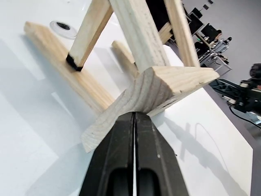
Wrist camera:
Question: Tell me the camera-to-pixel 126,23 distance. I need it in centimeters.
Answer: around 11.4 centimetres

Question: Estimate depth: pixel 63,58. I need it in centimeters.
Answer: around 19.5 centimetres

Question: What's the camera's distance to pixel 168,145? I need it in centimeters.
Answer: around 6.3 centimetres

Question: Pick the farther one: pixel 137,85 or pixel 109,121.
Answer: pixel 109,121

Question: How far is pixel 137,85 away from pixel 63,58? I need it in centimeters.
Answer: around 16.7 centimetres

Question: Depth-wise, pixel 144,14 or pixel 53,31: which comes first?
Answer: pixel 144,14

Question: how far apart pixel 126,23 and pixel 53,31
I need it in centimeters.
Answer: around 22.9 centimetres

